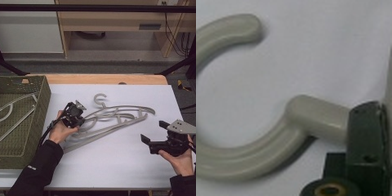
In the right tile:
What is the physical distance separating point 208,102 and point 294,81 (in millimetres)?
33

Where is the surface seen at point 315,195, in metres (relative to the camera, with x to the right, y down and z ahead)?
(0.004, 0.018, 0.071)

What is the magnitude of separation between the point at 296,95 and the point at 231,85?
0.085ft

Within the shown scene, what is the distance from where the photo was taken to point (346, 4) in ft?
0.486

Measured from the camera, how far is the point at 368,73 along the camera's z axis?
136mm

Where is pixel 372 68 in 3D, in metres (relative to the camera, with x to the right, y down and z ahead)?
(0.029, -0.011, 0.136)

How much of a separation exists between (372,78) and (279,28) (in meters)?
0.043

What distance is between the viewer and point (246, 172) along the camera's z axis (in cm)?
13.2

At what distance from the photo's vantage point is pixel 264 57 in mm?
149

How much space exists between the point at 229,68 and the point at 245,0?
0.030m

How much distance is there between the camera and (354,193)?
6.9 cm

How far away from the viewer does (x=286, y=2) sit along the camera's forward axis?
0.155 meters

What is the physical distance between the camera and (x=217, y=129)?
14.3 cm

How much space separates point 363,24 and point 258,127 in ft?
0.183

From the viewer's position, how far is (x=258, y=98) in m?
0.143

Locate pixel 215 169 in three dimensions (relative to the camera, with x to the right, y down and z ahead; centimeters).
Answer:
(-2.6, 2.5, 13.5)

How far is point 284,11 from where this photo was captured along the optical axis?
15.4 cm

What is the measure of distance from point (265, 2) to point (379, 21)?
47mm
